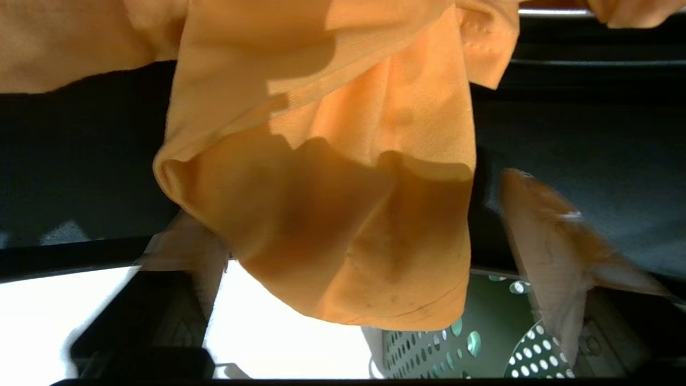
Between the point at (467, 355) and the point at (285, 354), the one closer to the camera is the point at (467, 355).
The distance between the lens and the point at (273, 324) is 53.4 cm.
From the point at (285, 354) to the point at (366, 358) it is 14.5 cm.
